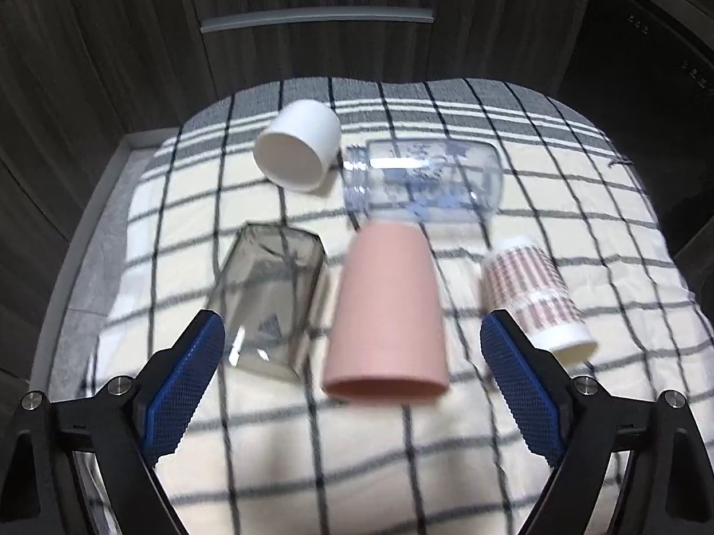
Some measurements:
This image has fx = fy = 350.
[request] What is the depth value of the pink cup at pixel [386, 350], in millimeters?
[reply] Roughly 168 millimeters.
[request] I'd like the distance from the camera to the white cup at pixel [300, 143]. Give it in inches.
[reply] Roughly 11.0 inches.
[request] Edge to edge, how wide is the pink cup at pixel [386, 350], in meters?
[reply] Roughly 0.062 meters.
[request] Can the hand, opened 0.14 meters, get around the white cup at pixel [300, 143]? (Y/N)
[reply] Y.
